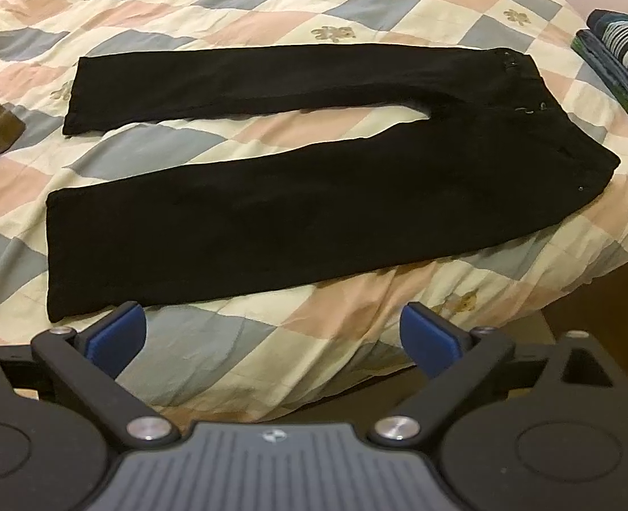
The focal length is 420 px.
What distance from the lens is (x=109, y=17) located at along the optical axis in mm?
679

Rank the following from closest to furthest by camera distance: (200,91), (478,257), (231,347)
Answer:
(231,347)
(478,257)
(200,91)

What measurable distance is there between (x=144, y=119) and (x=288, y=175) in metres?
0.237

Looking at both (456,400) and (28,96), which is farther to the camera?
(28,96)

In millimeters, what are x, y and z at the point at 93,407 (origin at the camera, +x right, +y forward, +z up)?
(-39, 66, -29)

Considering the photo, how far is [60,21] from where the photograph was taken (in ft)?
2.183

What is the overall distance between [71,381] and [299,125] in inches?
21.33

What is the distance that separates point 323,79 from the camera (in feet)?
2.046

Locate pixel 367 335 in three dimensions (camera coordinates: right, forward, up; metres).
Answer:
(0.060, 0.471, -0.090)

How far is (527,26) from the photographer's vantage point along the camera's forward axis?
2.580ft

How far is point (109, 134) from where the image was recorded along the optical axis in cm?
53.5

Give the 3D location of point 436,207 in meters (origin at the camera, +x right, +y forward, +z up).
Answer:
(0.157, 0.523, 0.059)

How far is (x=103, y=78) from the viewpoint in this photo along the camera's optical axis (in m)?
0.583

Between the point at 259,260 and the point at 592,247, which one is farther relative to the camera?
the point at 592,247

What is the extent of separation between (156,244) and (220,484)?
44.3 centimetres

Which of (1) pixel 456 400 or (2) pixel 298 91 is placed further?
(2) pixel 298 91

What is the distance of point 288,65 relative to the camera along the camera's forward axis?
0.639m

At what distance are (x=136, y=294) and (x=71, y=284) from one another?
0.080 m

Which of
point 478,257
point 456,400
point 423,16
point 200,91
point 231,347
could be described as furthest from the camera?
point 423,16

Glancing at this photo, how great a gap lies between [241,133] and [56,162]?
0.884 feet

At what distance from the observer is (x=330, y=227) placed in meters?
0.495

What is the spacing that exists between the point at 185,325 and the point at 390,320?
8.90 inches

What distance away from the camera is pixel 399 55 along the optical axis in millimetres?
670
